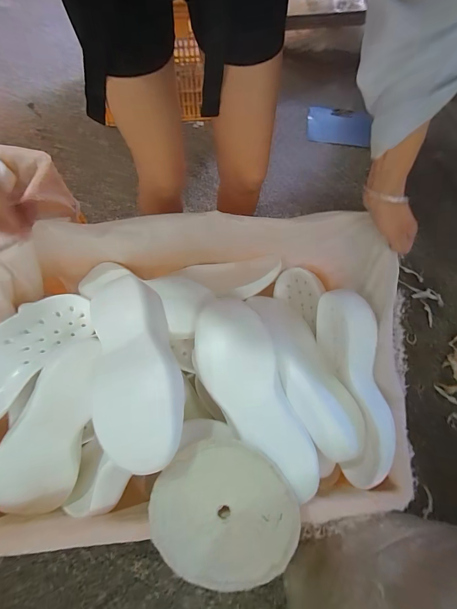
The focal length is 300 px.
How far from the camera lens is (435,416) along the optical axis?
0.84 metres

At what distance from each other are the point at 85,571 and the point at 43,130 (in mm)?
1531

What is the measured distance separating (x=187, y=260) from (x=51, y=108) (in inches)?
53.42

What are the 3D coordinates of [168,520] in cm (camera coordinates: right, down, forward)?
(-7.9, 28.4, 39.0)

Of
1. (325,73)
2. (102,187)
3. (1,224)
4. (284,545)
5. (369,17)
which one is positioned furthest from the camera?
(325,73)

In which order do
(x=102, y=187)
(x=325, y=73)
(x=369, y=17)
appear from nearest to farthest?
(x=369, y=17) < (x=102, y=187) < (x=325, y=73)

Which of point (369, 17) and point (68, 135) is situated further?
point (68, 135)

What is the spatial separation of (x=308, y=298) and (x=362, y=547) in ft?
1.60

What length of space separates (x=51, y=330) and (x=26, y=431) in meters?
0.15

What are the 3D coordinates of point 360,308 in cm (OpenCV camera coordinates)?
(20.4, 0.7, 46.4)

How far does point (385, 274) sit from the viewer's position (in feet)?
1.44

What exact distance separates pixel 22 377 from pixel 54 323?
0.10m

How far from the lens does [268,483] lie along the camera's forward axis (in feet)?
1.26

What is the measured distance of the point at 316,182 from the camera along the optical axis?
4.007 ft

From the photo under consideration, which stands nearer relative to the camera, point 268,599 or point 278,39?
point 278,39

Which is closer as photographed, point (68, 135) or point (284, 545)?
point (284, 545)

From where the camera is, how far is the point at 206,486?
39.8cm

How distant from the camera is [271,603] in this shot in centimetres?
65.4

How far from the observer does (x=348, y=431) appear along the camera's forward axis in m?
0.42

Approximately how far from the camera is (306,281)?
0.56m

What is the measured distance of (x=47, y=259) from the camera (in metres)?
0.53

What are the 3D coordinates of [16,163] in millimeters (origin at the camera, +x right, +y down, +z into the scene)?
(-464, -308, 663)

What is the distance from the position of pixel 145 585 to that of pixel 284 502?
54.5cm
